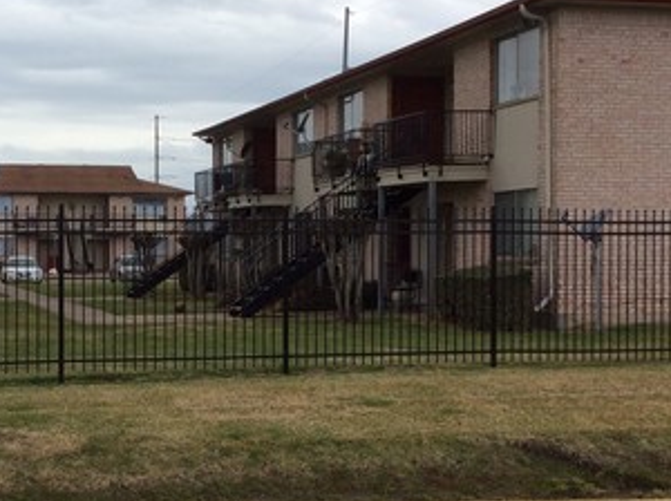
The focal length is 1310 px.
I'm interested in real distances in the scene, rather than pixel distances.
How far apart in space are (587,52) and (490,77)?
293 centimetres

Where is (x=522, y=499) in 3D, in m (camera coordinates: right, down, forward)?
(1.41, 1.89, 10.03)

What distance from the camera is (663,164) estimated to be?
2275 cm

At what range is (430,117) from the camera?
26.1m

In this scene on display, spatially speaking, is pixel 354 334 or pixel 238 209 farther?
pixel 238 209

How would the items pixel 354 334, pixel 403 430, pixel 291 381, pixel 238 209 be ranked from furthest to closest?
pixel 238 209, pixel 354 334, pixel 291 381, pixel 403 430

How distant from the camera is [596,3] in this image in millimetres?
22042

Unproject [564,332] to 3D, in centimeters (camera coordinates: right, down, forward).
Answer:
(335, 120, 1955)

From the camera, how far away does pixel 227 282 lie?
3131 centimetres

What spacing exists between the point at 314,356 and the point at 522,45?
33.9ft

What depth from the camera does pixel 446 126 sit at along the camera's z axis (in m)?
26.1

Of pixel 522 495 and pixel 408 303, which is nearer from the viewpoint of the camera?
pixel 522 495

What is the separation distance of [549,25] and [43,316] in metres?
11.2

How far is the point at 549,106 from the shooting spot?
22270 mm

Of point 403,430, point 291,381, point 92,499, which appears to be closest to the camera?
point 92,499

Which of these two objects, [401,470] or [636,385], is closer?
[401,470]

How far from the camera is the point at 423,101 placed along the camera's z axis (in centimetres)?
3007

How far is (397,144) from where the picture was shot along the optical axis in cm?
2686

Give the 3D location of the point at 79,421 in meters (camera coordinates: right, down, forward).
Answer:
(-2.20, 1.47, 11.08)

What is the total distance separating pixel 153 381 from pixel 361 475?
160 inches

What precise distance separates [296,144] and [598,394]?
2554 centimetres

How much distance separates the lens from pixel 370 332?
20.7 meters

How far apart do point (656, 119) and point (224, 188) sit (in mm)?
22152
